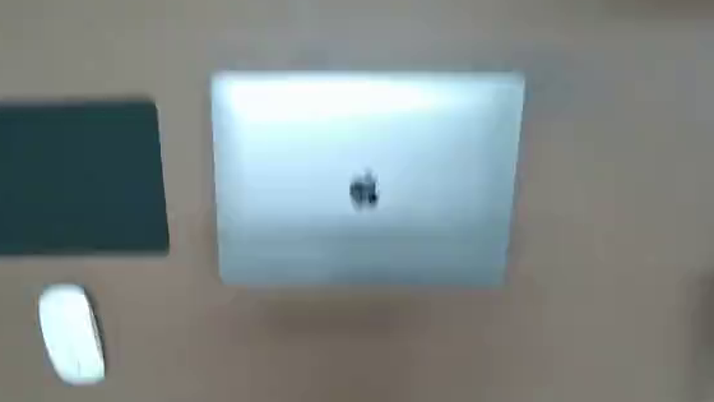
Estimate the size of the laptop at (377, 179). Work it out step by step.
Actual size ≈ 30.5 cm
Opposite edges: (214, 179), (514, 179)
Apparent size = 514 − 214 = 300 px
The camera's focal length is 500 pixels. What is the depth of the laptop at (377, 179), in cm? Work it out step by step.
Distance = focal length × actual size ÷ apparent size = 500 × 30.5 ÷ 300 = 50.8 cm
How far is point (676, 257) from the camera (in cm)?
52.0
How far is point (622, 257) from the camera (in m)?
0.522
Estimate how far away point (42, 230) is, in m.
0.531
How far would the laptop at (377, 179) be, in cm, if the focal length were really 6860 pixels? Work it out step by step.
Distance = focal length × actual size ÷ apparent size = 6860 × 30.5 ÷ 300 = 697.4 cm
